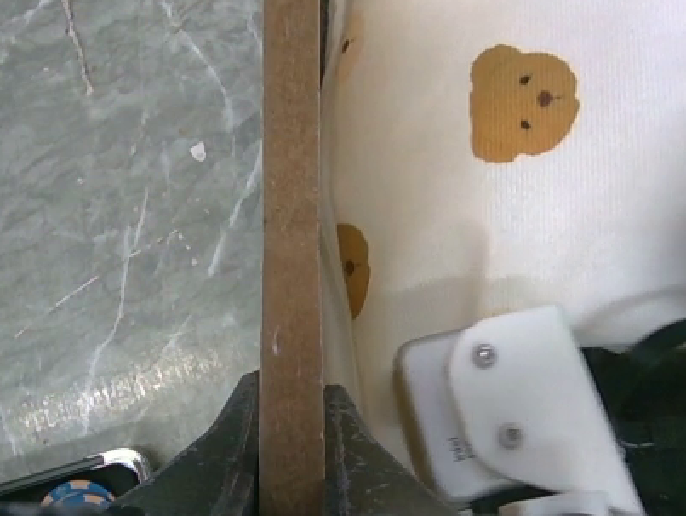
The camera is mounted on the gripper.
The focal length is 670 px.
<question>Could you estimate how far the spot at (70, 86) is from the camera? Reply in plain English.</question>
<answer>In this image, the depth of the spot at (70, 86) is roughly 366 mm.</answer>
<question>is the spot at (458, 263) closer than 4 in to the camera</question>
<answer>No</answer>
